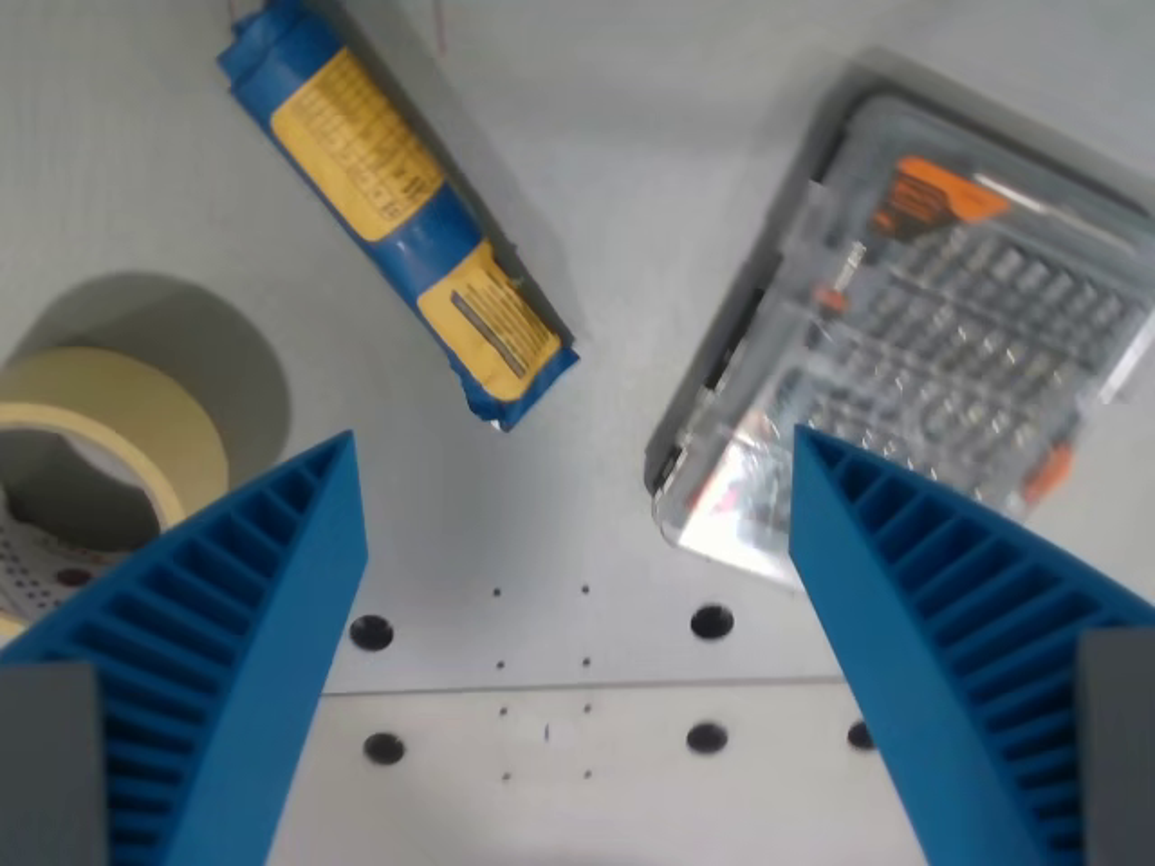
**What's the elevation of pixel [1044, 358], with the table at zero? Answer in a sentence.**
Measured up from the table, pixel [1044, 358] is at 1.9 centimetres.

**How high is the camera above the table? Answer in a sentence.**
The camera is 37.4 centimetres above the table.

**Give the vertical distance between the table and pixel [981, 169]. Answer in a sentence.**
Pixel [981, 169] is 2.2 centimetres above the table.

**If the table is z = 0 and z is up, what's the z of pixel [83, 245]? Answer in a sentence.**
Measured up from the table, pixel [83, 245] is at 0.0 centimetres.

